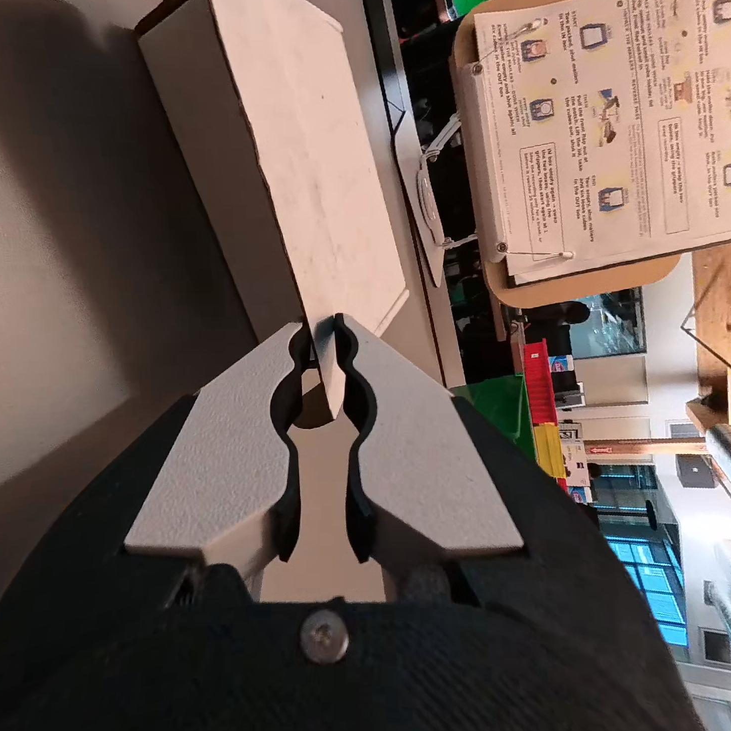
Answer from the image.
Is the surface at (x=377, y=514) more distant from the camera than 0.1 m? No.
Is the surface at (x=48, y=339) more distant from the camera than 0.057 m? Yes.
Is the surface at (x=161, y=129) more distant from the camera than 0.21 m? No.
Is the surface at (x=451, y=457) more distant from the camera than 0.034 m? Yes.
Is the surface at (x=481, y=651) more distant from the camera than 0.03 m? Yes.
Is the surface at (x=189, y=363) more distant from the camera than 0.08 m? Yes.
